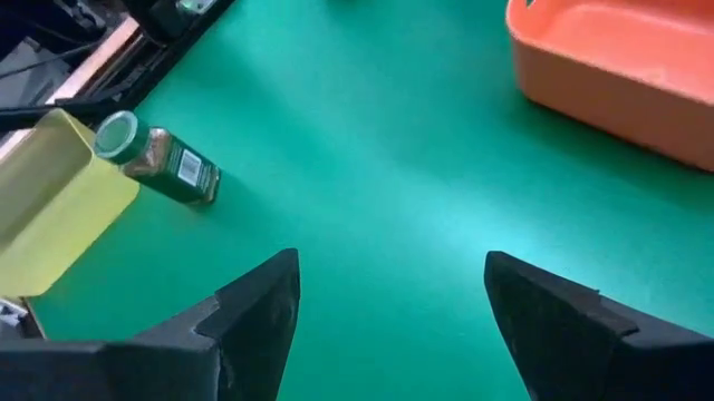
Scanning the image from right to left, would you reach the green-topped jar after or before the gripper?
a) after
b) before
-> a
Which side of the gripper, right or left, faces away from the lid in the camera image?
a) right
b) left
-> a
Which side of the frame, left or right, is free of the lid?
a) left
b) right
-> b
